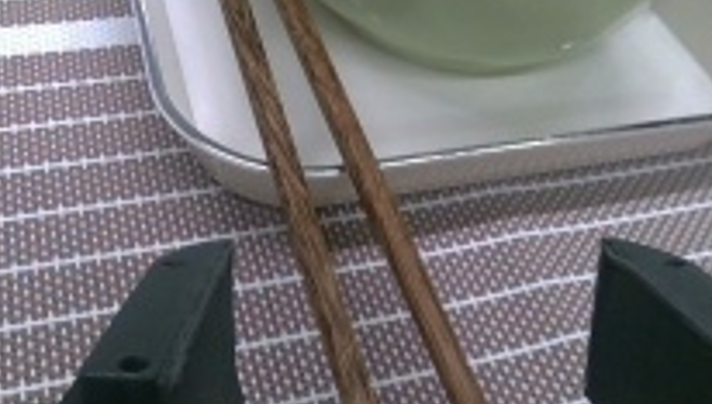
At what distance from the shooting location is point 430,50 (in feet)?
0.578

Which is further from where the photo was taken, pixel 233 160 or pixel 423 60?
pixel 423 60

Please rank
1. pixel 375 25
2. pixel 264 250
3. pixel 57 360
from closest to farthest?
pixel 57 360
pixel 264 250
pixel 375 25

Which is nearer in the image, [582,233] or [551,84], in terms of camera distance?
[582,233]

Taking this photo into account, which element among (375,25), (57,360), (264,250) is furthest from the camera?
(375,25)

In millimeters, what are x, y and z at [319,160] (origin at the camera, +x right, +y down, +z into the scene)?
(-8, -9, 164)

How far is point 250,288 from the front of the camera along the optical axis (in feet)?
0.468

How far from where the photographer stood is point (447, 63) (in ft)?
0.591

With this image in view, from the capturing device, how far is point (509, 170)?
0.163m

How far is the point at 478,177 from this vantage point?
16.2 centimetres

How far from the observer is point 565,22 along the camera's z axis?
0.164 metres

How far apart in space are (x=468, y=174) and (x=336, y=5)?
52mm

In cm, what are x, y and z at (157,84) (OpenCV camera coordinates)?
(-3.9, -2.3, 14.7)

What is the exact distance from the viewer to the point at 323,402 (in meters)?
0.129

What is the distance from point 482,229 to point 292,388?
55 mm

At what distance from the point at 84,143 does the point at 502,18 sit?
0.093 meters

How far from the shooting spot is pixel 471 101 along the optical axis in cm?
18.2

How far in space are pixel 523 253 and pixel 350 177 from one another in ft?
0.143

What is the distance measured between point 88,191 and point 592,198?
11.0 centimetres

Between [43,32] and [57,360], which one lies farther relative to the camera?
[43,32]

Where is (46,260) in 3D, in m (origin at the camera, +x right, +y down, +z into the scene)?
(-0.059, 0.011, 0.141)

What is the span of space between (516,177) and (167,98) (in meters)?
0.078

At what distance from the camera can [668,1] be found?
215mm
